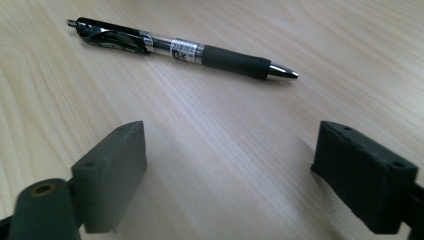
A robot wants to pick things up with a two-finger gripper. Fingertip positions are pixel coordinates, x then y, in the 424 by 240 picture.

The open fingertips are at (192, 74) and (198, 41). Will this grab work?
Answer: Yes

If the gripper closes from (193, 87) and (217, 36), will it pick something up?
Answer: Yes

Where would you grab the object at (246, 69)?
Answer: [[163, 70], [182, 34]]

